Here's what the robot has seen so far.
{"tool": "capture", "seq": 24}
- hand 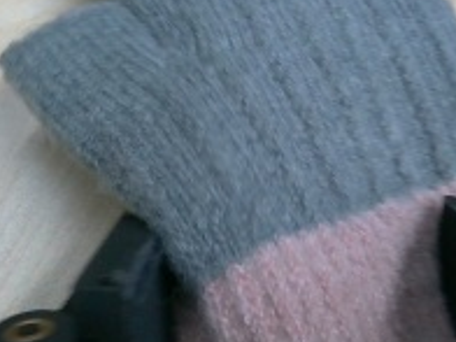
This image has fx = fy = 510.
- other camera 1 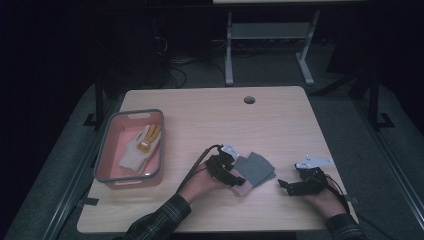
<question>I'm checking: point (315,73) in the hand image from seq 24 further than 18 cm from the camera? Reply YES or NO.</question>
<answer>NO.</answer>
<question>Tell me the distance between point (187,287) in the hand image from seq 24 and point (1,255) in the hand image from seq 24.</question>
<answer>4.8 cm.</answer>
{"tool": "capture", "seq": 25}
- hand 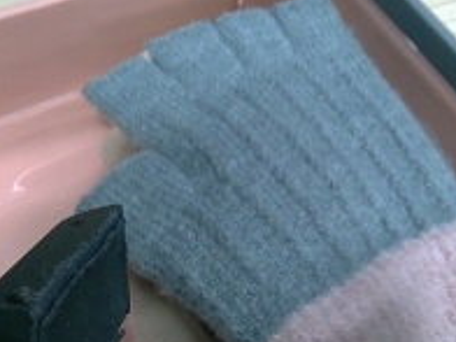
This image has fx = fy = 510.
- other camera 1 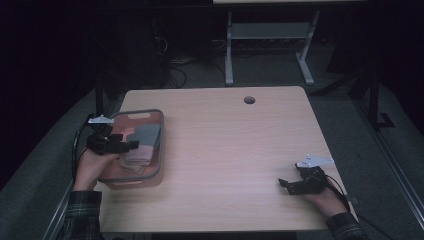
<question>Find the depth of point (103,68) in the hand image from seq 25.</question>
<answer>23.5 cm.</answer>
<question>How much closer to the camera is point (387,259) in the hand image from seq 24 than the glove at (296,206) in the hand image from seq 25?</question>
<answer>5.9 cm.</answer>
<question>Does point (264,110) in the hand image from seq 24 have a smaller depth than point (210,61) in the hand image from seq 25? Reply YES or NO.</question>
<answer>YES.</answer>
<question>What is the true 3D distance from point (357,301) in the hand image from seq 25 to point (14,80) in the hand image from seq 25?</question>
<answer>16.4 cm.</answer>
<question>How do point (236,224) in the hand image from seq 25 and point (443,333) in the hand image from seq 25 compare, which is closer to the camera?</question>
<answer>Point (443,333) in the hand image from seq 25.</answer>
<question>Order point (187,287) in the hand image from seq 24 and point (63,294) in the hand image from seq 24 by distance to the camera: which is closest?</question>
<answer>Point (187,287) in the hand image from seq 24.</answer>
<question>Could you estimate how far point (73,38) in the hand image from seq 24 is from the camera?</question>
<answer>10.1 cm.</answer>
